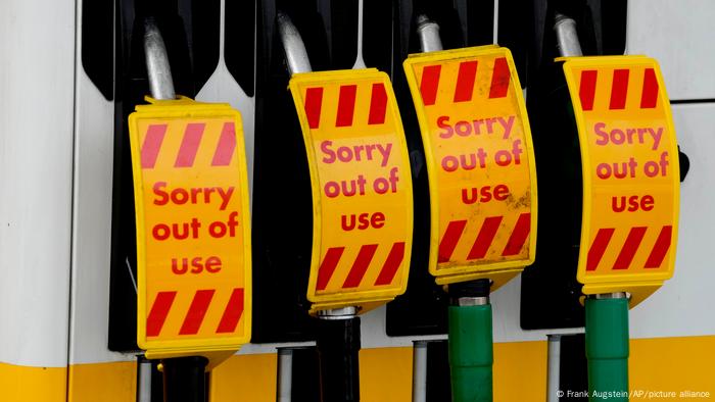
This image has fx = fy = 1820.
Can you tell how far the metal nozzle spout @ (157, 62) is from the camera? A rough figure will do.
1.8 meters
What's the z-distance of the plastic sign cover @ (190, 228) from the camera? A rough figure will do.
1.7 meters
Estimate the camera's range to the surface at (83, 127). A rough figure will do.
1.8 meters
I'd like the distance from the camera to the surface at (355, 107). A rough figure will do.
1.8 meters
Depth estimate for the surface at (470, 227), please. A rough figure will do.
1.8 meters
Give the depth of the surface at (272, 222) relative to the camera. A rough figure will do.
1.9 meters
